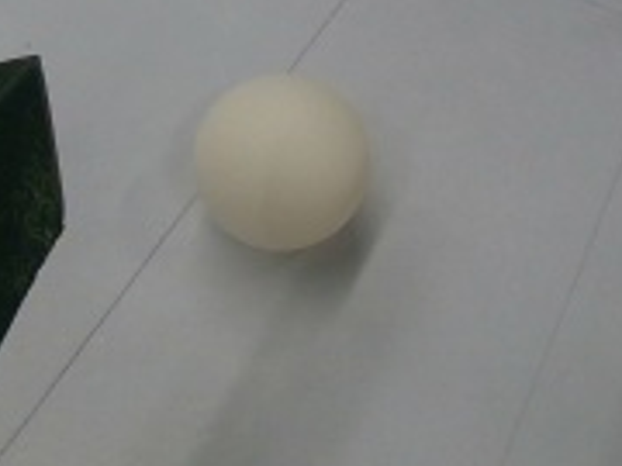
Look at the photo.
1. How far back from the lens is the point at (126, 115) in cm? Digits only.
19.8
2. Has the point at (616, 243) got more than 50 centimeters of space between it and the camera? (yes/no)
no
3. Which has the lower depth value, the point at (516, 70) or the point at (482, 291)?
point at (482, 291)
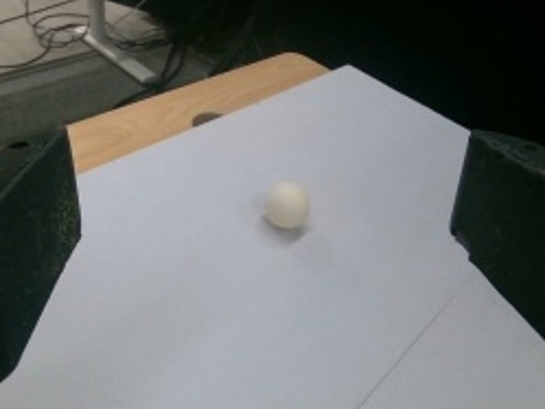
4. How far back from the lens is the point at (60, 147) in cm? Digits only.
9.1
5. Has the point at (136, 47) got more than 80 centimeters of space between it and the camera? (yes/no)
yes
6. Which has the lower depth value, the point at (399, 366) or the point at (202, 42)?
point at (399, 366)
